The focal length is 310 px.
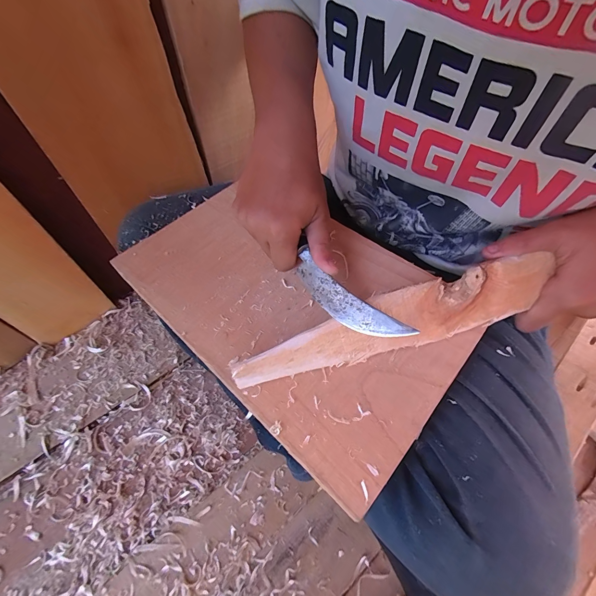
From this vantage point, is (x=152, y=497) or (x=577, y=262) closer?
(x=577, y=262)

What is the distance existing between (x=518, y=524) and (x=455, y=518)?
35 millimetres

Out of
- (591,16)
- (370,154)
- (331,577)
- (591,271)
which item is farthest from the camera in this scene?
(331,577)

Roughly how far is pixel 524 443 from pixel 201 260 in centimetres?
32.2

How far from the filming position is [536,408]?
252mm

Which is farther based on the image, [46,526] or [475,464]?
[46,526]

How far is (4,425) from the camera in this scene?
0.435 metres

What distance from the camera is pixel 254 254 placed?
325 millimetres

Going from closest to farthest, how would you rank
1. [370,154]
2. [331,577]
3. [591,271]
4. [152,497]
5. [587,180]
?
[587,180]
[591,271]
[370,154]
[331,577]
[152,497]

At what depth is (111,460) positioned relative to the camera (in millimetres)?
416

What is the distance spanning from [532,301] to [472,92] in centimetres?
17.0

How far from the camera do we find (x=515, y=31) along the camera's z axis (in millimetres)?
170

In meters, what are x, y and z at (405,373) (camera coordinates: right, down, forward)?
(0.086, 0.061, 0.248)

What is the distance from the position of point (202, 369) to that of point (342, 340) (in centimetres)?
31.6

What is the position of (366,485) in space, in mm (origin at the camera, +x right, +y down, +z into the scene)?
(46, 124, 205)

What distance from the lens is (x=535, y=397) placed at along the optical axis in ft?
0.857

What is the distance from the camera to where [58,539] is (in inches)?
14.61

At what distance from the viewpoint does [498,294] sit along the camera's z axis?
0.839 ft

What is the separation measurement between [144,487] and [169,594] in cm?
11.6

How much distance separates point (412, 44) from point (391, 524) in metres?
0.339

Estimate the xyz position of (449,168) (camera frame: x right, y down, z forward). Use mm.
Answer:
(128, -109, 260)

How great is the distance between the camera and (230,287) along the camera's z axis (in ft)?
0.996

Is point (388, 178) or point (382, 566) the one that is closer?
point (388, 178)
